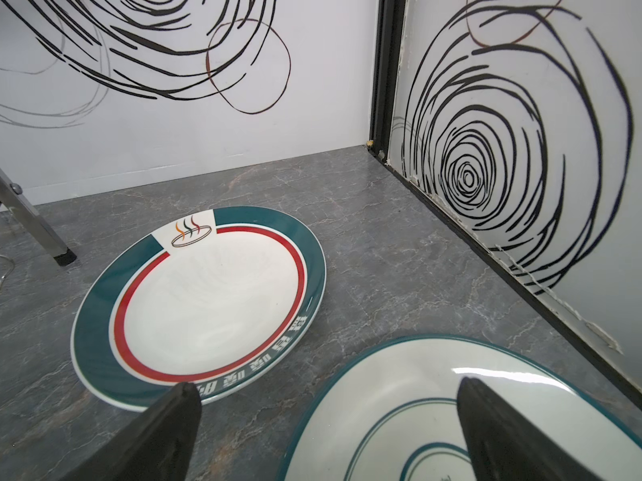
Is it the spot at (575, 205) or the spot at (469, 115) that's farther from the camera? The spot at (469, 115).
Report the depth value at the spot at (622, 298). [inches] 8.2 inches.
Could you check which is nearer to the camera, the spot at (625, 456) or the spot at (400, 203)? The spot at (625, 456).
what depth is the spot at (440, 119) at
[inches] 14.5 inches.
How much distance separates the camera from the spot at (242, 337), in inches? 8.2 inches.
